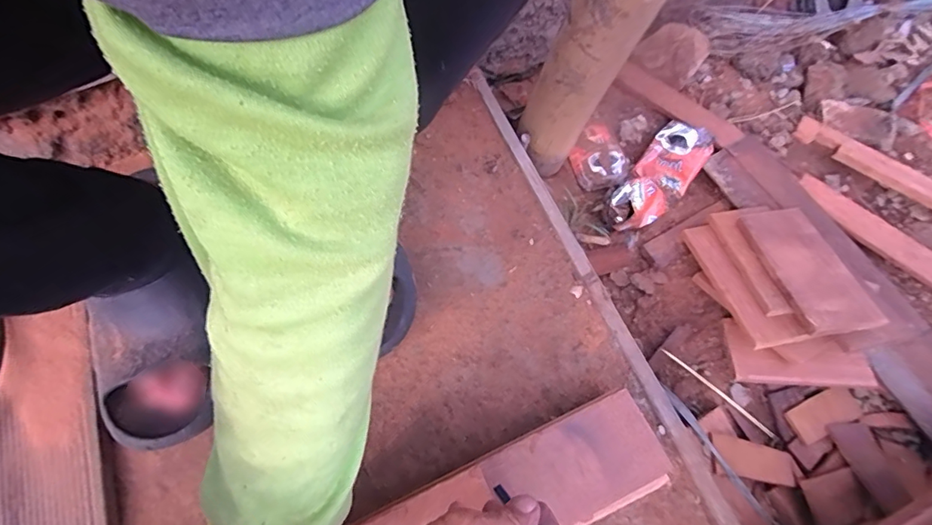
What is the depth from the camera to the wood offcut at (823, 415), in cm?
46.2
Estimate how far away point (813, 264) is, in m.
0.454
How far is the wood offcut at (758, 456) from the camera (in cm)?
42.3
